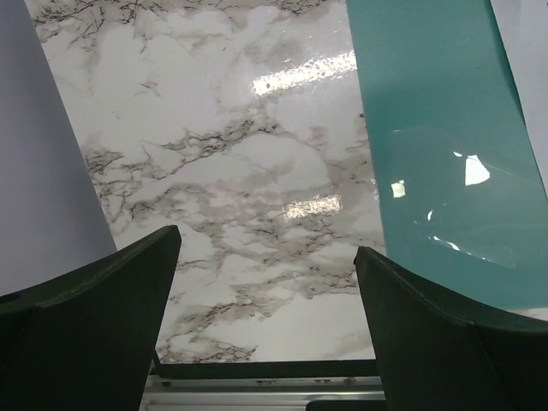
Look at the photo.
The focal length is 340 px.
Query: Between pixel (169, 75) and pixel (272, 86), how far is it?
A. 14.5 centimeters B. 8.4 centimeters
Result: B.
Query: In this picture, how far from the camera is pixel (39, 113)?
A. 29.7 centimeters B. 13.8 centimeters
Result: A.
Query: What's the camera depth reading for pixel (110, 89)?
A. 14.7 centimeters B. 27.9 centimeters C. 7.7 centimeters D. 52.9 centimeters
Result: B.
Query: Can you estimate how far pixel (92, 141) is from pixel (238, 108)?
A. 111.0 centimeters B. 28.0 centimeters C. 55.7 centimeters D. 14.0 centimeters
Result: D.
